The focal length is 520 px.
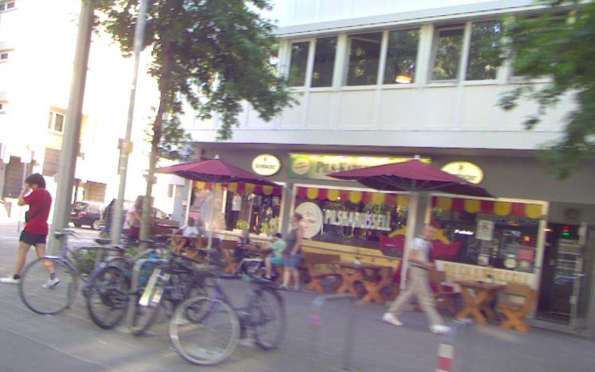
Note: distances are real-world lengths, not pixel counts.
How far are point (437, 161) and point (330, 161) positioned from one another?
2816 millimetres

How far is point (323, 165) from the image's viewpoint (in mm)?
14207

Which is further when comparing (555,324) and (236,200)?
(236,200)

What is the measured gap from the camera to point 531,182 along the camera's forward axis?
1165 cm

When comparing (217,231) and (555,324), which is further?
(217,231)

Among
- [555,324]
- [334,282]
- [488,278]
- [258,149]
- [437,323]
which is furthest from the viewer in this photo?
[258,149]

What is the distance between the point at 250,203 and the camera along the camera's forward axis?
19.6 meters

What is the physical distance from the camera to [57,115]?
103 ft

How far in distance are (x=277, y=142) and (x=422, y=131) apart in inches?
151

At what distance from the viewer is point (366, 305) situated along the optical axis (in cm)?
1089

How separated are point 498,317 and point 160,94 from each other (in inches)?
338

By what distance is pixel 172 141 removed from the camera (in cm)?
1063

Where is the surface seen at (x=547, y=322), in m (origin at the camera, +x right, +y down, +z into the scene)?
(5.28, 2.79, 11.11)

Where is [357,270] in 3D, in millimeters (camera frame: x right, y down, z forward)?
(1361, 1847, 11706)

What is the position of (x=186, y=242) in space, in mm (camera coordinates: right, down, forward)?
(-3182, 1537, 14490)

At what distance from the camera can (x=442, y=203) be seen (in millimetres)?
12553

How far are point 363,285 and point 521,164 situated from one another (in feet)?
14.5

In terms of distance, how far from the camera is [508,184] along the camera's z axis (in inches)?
467

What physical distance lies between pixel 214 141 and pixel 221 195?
1815mm

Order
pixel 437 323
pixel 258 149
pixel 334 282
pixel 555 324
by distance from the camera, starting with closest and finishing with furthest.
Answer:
pixel 437 323
pixel 555 324
pixel 334 282
pixel 258 149

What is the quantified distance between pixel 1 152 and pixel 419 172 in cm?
2452

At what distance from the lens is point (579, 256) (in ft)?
41.2

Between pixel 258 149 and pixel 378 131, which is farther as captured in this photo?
pixel 258 149
